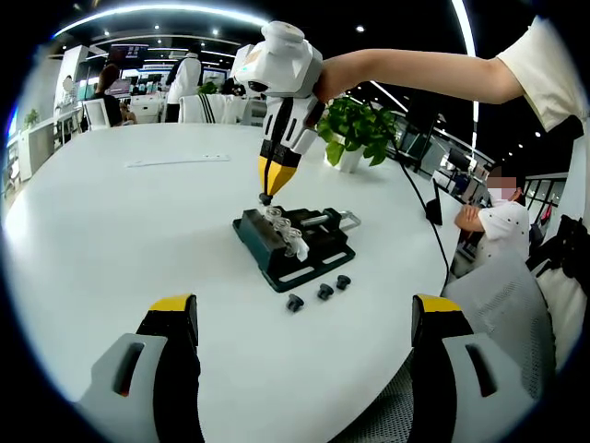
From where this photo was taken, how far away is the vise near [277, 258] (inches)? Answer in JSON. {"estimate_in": 8.7}
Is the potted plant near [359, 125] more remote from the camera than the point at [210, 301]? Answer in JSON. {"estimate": true}
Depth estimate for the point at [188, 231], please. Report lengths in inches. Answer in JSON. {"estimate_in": 9.6}
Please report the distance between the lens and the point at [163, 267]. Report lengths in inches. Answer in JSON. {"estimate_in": 7.0}
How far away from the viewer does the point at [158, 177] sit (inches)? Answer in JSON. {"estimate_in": 13.5}
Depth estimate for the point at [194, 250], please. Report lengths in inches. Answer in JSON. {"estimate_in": 8.6}
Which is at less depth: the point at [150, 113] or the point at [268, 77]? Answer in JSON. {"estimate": "point at [268, 77]"}
